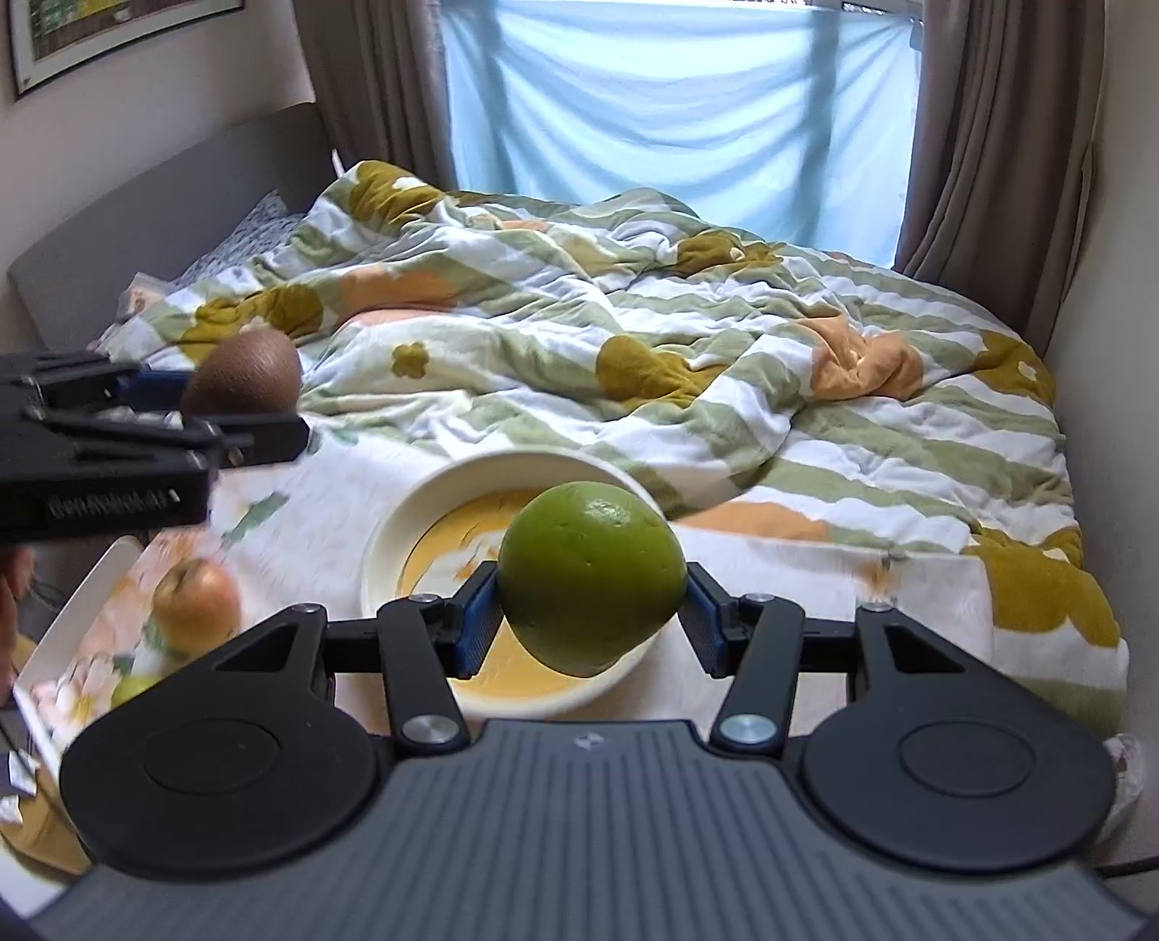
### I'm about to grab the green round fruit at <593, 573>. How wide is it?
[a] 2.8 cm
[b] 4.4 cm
b

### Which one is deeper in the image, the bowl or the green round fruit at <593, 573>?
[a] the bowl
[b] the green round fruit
a

